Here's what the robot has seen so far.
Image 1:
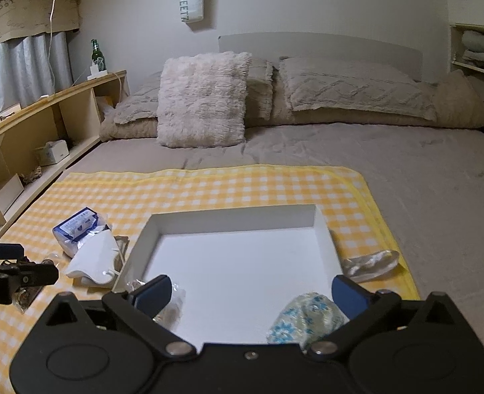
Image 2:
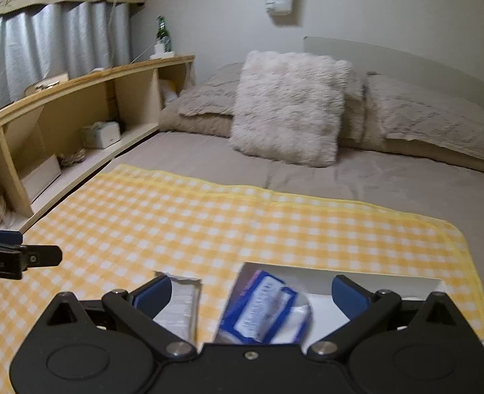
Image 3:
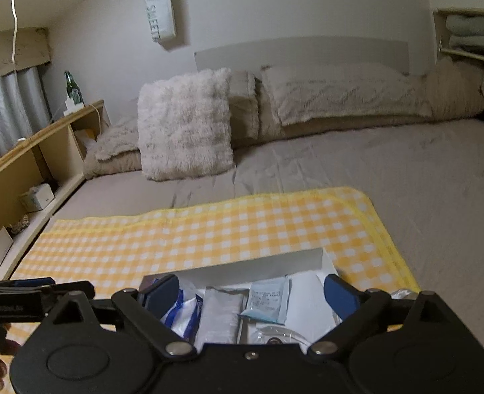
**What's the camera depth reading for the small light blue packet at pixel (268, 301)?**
35.7 cm

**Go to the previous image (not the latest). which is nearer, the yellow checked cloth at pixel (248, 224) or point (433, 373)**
point (433, 373)

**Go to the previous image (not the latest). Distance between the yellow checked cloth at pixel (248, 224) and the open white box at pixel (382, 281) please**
28.3 cm

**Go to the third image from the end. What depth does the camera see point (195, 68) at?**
82.6 cm

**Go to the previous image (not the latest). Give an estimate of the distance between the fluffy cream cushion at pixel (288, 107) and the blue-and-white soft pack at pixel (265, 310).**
59.8 cm

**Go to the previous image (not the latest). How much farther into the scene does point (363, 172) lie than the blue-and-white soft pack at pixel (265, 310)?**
40.4 cm

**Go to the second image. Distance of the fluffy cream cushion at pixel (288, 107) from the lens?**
69.8 cm

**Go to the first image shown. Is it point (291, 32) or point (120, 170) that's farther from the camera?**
point (291, 32)

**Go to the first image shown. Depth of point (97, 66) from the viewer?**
102.3 cm

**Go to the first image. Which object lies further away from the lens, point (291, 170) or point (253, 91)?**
point (253, 91)

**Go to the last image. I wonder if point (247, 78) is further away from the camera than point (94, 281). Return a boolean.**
true

